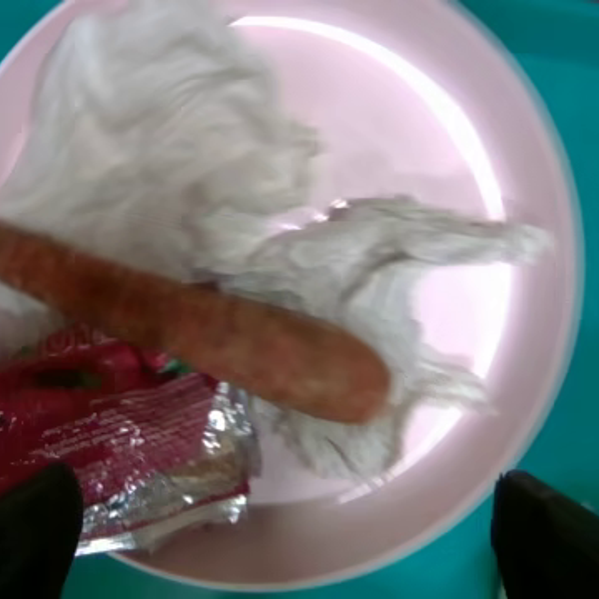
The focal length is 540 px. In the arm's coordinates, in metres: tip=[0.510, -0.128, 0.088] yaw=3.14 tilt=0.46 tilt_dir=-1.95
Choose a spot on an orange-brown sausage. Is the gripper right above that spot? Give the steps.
Orange-brown sausage: pixel (260, 346)
Going straight down, the gripper lands at: (246, 409)
Error right in the image ≈ 0.002 m
Error up in the image ≈ 0.020 m
Image right, in the arm's axes = (cos(yaw), sin(yaw)) = (cos(3.14), sin(3.14)) = (-1.000, 0.002)
Image up, in the arm's axes = (-sin(yaw), cos(yaw)) = (-0.002, -1.000)
Move = error right × image right + error up × image up = 0.002 × (-1.000, 0.002) + 0.020 × (-0.002, -1.000) = (-0.002, -0.020) m
New position = tip + move = (0.510, -0.128) + (-0.002, -0.020) = (0.508, -0.148) m
Length of the move = √((-0.002)² + (-0.020)²) = 0.02010 m
Lined up (within 0.02 m)? 0.02010 ≥ 0.02, so no
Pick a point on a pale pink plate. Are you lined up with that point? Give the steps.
Pale pink plate: pixel (408, 89)
Going straight down, the gripper lands at: (246, 409)
Error right in the image ≈ 0.049 m
Error up in the image ≈ 0.096 m
Image right, in the arm's axes = (cos(yaw), sin(yaw)) = (cos(3.14), sin(3.14)) = (-1.000, 0.002)
Image up, in the arm's axes = (-sin(yaw), cos(yaw)) = (-0.002, -1.000)
Move = error right × image right + error up × image up = 0.049 × (-1.000, 0.002) + 0.096 × (-0.002, -1.000) = (-0.049, -0.096) m
New position = tip + move = (0.510, -0.128) + (-0.049, -0.096) = (0.461, -0.224) m
Length of the move = √((-0.049)² + (-0.096)²) = 0.108 m
Lined up (within 0.02 m)? 0.108 ≥ 0.02, so no
